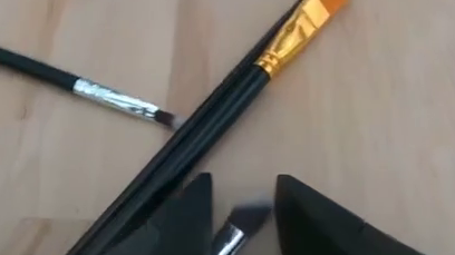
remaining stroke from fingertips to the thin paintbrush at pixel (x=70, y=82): 12 mm
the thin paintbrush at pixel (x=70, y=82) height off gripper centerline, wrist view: up: 37 mm
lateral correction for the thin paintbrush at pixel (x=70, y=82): left
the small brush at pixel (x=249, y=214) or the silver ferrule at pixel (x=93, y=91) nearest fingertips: the small brush
